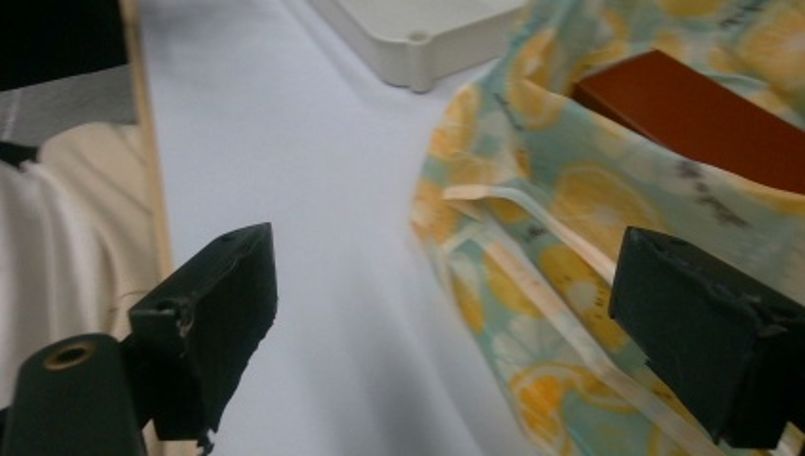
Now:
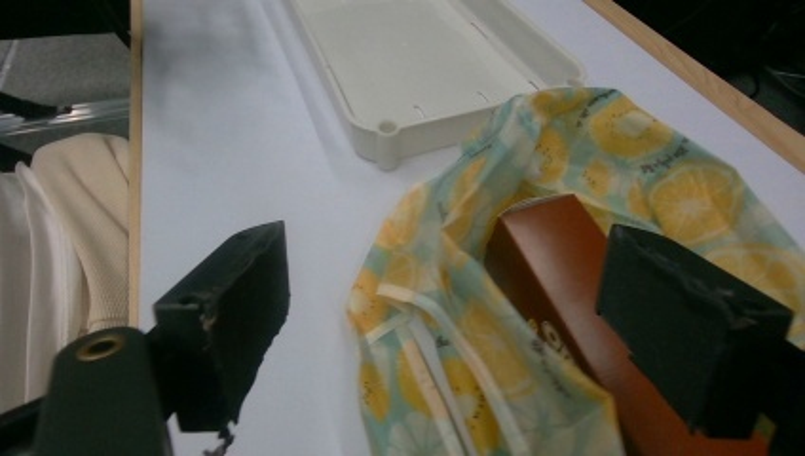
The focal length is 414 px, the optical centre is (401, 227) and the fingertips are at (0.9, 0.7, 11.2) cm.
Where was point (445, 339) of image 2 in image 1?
[538, 228]
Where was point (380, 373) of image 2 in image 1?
[466, 283]
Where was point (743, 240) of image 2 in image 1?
out of view
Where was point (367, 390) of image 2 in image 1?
[458, 302]
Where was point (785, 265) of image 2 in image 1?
out of view
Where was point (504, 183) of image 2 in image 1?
[577, 39]
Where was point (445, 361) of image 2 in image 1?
[542, 254]
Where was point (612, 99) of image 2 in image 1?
out of view
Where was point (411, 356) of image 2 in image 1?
[499, 257]
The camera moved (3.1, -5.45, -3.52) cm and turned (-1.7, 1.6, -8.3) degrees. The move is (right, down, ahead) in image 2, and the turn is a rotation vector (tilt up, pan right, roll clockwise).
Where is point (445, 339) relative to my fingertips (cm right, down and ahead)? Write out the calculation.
Match in image 1: (538, 228)
Lens distortion: small
Corrected for the turn = (538, 228) rotated by (1.7, -1.6, 8.3) degrees = (525, 235)
Parallax in y = 235 - 339 = -104 px
Pixels from centre = 235 - 227 = 8 px
Depth = (focal length × move down - pixels from centre × move ahead) / parallax = (414 × (-5.45) - 8 × (-3.52)) / (-104) = (-2256.3 - (-28.16)) / (-104) = -2228.14 / (-104) = 21.4 cm
Right of the camera = (x - centre x) × depth / focal length = (445 - 401) × 21.4 / 414 = 2.3 cm
Down from the camera = (y - centre y) × depth / focal length = (339 - 227) × 21.4 / 414 = 5.8 cm
Offset = (right, down, depth) - fingertips = (2.3, 5.8, 21.4) - (0.9, 0.7, 11.2) = (1.4, 5.1, 10.2) cm
Between the fingers? no
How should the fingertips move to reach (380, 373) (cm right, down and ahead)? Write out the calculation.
Match in image 1: (466, 283)
Lens distortion: small
Corrected for the turn = (466, 283) rotated by (1.7, -1.6, 8.3) degrees = (446, 278)
Parallax in y = 278 - 373 = -95 px
Pixels from centre = 278 - 227 = 51 px
Depth = (focal length × move down - pixels from centre × move ahead) / parallax = (414 × (-5.45) - 51 × (-3.52)) / (-95) = (-2256.3 - (-179.52)) / (-95) = -2076.78 / (-95) = 21.9 cm
Right of the camera = (x - centre x) × depth / focal length = (380 - 401) × 21.9 / 414 = -1.1 cm
Down from the camera = (y - centre y) × depth / focal length = (373 - 227) × 21.9 / 414 = 7.7 cm
Offset = (right, down, depth) - fingertips = (-1.1, 7.7, 21.9) - (0.9, 0.7, 11.2) = (-2.0, 7.0, 10.7) cm
Between the fingers? no
